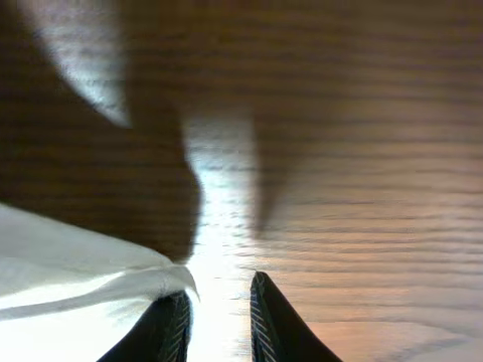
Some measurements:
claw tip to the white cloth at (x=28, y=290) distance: 0.061 meters
